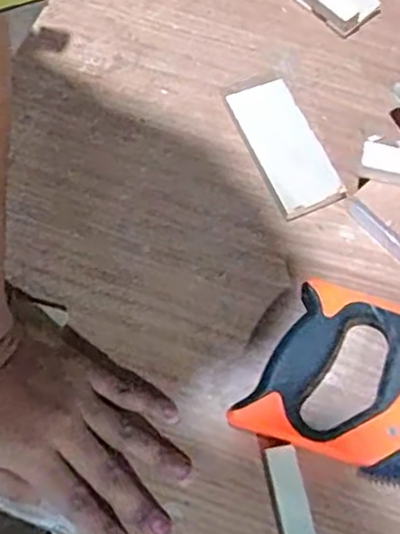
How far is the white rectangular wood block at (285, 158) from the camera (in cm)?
58.2
